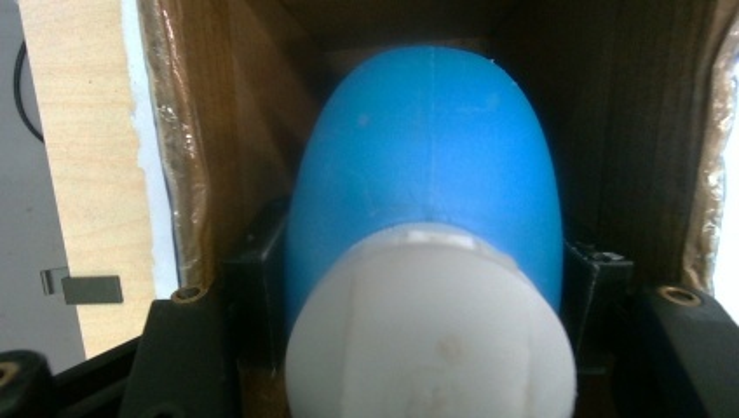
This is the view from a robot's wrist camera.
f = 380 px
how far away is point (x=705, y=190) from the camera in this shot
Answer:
6.9 centimeters
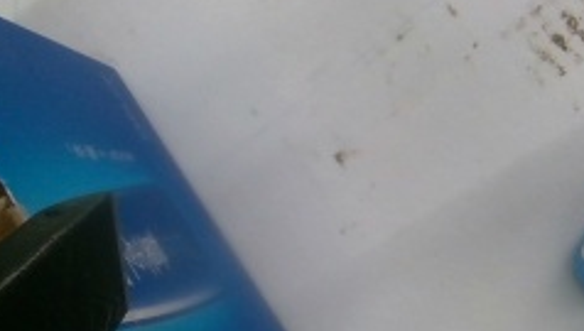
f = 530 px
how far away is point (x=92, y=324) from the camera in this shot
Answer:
8.7 centimeters
